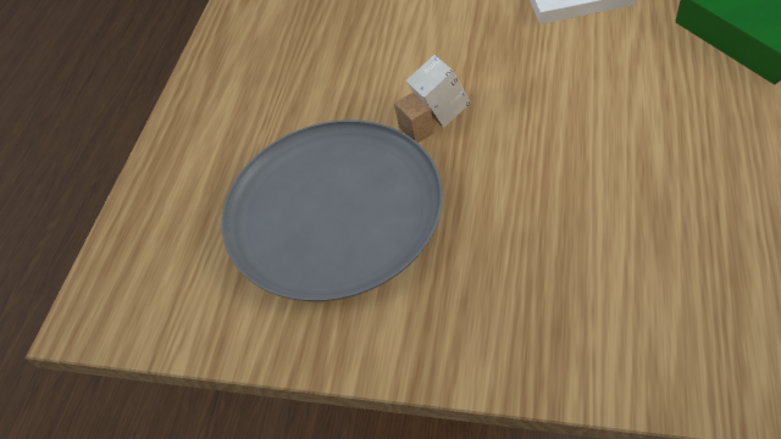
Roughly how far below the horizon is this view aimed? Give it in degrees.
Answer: Approx. 53 deg.
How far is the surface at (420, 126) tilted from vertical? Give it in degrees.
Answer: Approx. 0 deg.
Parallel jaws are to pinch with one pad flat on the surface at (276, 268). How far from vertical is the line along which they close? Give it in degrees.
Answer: Approx. 2 deg.
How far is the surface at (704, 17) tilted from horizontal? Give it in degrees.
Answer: Approx. 89 deg.
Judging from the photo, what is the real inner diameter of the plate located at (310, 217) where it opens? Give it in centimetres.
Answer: Approx. 27.0 centimetres.
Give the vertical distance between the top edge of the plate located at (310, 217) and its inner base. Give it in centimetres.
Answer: Approx. 1.6 centimetres.
